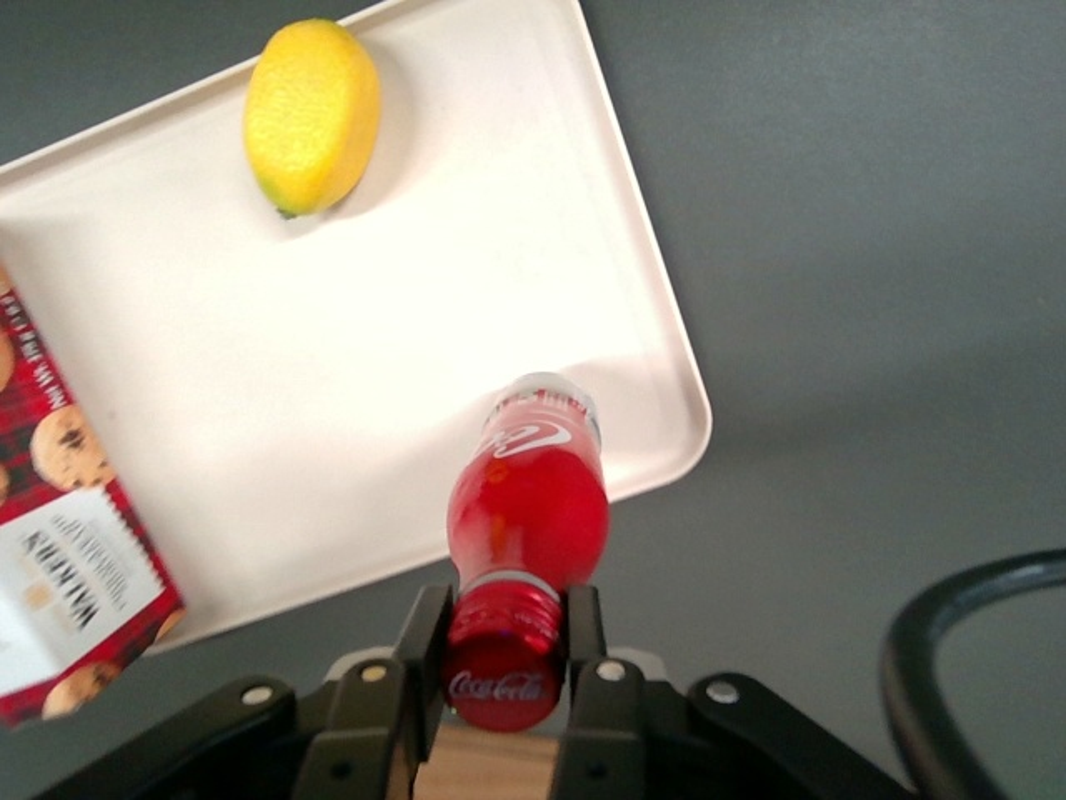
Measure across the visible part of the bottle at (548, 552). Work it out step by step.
True size ≈ 4.4 cm
Edge pixels: (451, 549), (601, 555)
Size in pixels = √((601 - 451)² + (555 - 549)²) = 150 px
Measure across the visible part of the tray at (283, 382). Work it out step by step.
True size ≈ 31.6 cm
Edge pixels: (74, 392), (642, 204)
Size in pixels = √((642 - 74)² + (392 - 204)²) = 598 px
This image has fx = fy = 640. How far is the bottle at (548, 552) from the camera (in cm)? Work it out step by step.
Distance = focal length · true size / size in pixels = 640 · 4.4 / 150 = 18.8 cm
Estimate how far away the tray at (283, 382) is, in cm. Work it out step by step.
Distance = focal length · true size / size in pixels = 640 · 31.6 / 598 = 33.8 cm
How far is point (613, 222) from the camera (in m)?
0.320
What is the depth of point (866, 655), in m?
0.373
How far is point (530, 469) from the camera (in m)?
0.192
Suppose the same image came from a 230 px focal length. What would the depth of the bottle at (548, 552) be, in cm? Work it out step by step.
Distance = focal length · true size / size in pixels = 230 · 4.4 / 150 = 6.7 cm
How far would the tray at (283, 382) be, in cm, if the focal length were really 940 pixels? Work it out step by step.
Distance = focal length · true size / size in pixels = 940 · 31.6 / 598 = 49.7 cm
